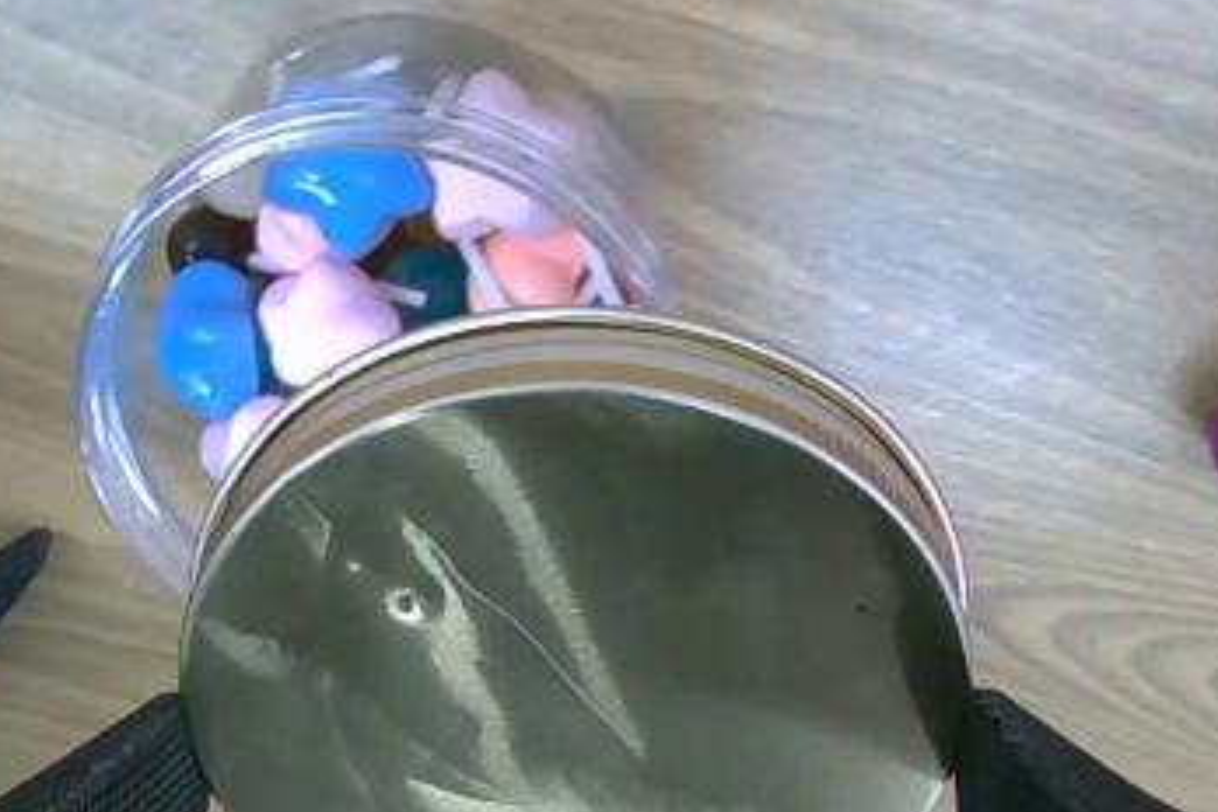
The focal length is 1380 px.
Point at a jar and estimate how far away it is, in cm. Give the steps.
Position in the image: (411, 173)
Edge pixels: (77, 410), (596, 105)
Size in pixels = sqrt((596 - 77)^2 + (410 - 105)^2) = 602 px
Real size: about 9.3 cm
Distance from the camera = focal length * real size / size in pixels = 1380 * 9.3 / 602 = 21.3 cm
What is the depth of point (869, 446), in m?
0.13
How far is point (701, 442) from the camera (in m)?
0.12
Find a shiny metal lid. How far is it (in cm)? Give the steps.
Position in the image: (575, 663)
Edge pixels: (187, 642), (960, 642)
Size in pixels = 960 - 187 = 773 px
Real size: about 7.5 cm
Distance from the camera = focal length * real size / size in pixels = 1380 * 7.5 / 773 = 13.4 cm
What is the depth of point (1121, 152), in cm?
22.9
